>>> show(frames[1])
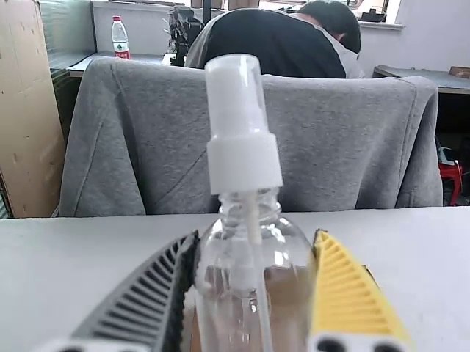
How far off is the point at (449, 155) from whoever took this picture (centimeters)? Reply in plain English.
It's about 146.3 centimeters away.

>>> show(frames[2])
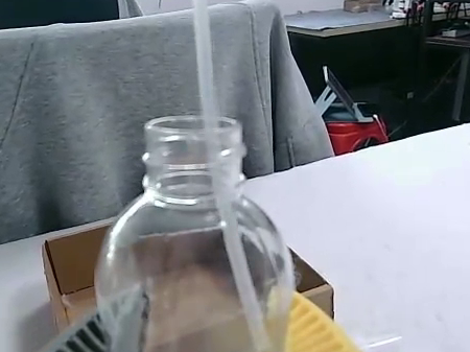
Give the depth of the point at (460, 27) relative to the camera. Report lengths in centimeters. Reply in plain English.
That's 173.8 centimeters.

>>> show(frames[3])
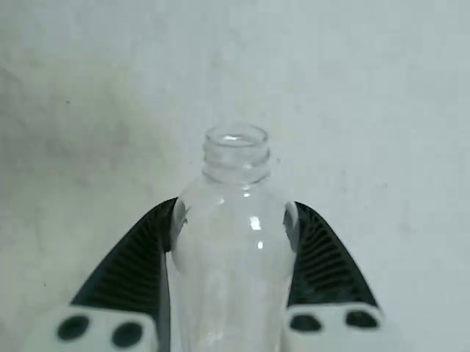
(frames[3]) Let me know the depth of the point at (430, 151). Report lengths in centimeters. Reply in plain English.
Its depth is about 24.3 centimeters.

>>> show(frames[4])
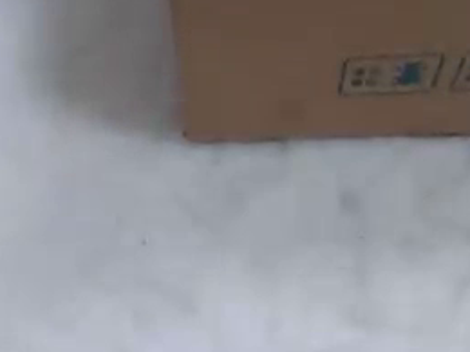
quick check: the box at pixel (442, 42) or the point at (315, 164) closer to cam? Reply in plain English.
The box at pixel (442, 42) is nearer.

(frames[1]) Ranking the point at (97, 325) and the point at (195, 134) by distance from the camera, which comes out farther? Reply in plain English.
That's the point at (195, 134).

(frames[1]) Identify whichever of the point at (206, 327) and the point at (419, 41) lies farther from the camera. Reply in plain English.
The point at (419, 41) sits farther back.

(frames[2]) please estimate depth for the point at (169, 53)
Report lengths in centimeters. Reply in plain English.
I'd estimate 48.2 centimeters.

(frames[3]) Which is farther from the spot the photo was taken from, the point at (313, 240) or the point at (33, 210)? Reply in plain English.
Looks like the point at (33, 210).

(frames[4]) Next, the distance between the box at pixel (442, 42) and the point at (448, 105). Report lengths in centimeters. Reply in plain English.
My estimate is 2.3 centimeters.

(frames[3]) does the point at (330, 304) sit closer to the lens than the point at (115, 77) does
yes

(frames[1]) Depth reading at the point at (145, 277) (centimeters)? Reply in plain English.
Depth: 9.7 centimeters.

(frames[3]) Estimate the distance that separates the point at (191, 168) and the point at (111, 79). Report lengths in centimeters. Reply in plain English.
I get 7.5 centimeters.

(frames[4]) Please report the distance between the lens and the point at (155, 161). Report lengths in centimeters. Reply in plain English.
It's about 19.0 centimeters away.

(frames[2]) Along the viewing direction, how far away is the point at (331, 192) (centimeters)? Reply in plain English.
The camera is 51.5 centimeters from the point at (331, 192).

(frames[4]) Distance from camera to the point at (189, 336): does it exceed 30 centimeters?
no

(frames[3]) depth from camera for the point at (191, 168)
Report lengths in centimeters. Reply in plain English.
21.8 centimeters or so.

